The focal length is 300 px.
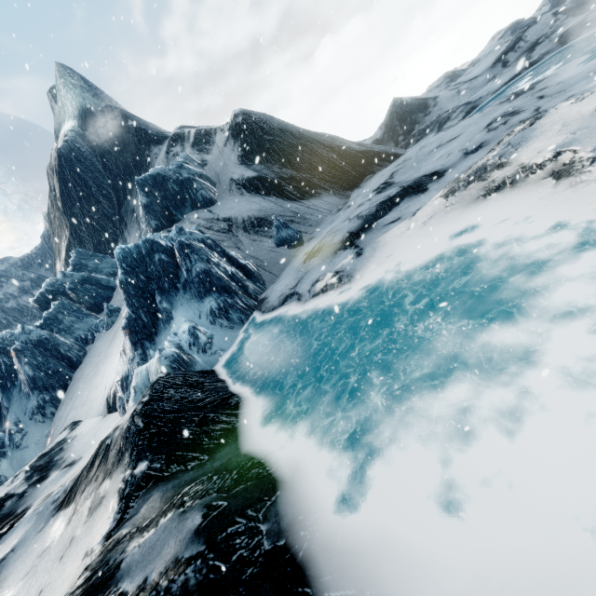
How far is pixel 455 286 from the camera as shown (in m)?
5.43

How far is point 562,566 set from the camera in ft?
6.70

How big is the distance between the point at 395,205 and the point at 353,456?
8.85 metres

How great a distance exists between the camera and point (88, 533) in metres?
4.82

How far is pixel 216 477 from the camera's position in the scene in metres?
4.54

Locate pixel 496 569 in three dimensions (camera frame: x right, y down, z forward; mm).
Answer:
(1482, 2023, 2221)

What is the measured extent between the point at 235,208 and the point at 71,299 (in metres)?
18.1

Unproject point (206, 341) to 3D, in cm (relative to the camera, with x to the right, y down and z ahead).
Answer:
(-343, 162, 1113)

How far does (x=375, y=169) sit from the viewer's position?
21672mm

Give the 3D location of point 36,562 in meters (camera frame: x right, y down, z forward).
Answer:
(-4.97, 5.04, 5.67)

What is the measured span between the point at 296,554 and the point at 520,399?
2.80 meters

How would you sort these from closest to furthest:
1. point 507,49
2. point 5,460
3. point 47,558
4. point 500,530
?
point 500,530
point 47,558
point 5,460
point 507,49

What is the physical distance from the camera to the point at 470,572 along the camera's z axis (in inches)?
90.2

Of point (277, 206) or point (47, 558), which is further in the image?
point (277, 206)

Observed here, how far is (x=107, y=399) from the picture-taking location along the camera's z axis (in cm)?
1391

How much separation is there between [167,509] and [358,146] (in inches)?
1003

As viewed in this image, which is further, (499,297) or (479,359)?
(499,297)

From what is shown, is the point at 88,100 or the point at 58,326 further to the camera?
the point at 88,100

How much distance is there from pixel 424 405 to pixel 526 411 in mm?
1105

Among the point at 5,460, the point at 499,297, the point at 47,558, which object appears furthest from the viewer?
the point at 5,460

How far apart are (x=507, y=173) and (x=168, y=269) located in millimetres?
13774

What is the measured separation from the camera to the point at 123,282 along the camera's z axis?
562 inches

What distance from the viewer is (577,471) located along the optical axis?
2.40m
